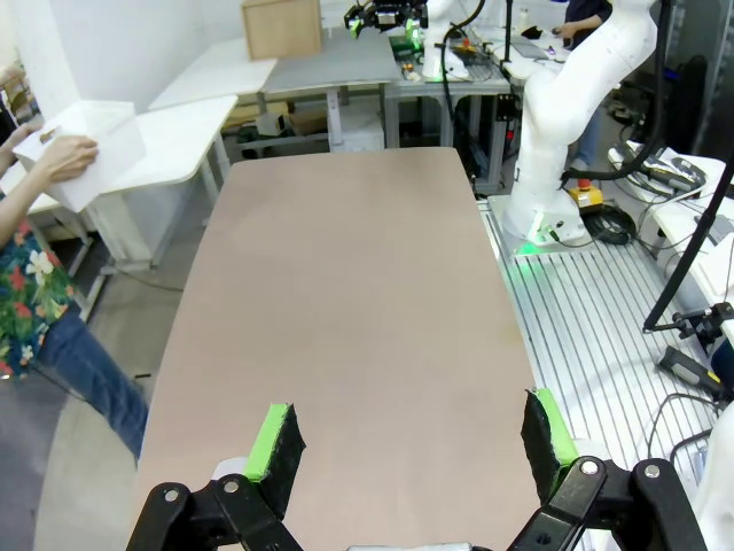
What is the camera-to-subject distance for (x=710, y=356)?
27.56 inches

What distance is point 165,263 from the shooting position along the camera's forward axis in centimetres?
213.3

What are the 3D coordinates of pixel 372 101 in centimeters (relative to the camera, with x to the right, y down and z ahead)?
(0.7, -102.6, 218.2)

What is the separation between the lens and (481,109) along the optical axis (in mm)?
2347

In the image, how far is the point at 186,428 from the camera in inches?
21.76

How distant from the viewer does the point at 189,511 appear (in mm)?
85

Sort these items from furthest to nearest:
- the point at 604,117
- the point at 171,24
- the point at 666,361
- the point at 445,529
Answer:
the point at 604,117 → the point at 171,24 → the point at 666,361 → the point at 445,529

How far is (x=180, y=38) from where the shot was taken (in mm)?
2307

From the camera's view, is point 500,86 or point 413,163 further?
point 500,86

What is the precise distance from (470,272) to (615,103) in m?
3.851

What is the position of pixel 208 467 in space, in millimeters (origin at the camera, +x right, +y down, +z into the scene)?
(-227, 255, 511)

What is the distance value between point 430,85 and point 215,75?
45.48 inches

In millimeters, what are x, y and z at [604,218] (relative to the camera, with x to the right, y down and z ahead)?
(645, -182, 1012)

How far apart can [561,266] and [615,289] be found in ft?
0.477

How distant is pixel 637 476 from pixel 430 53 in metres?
2.016

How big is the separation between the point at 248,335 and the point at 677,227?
1024mm

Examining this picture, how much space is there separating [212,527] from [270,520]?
0.86 inches

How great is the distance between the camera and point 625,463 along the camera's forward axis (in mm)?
589

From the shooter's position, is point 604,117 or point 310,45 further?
point 604,117

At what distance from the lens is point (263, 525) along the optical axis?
0.079 meters

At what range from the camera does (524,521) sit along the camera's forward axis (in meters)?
0.441

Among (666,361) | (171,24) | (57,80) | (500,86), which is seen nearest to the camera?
(666,361)

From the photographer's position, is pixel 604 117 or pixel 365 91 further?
pixel 604 117
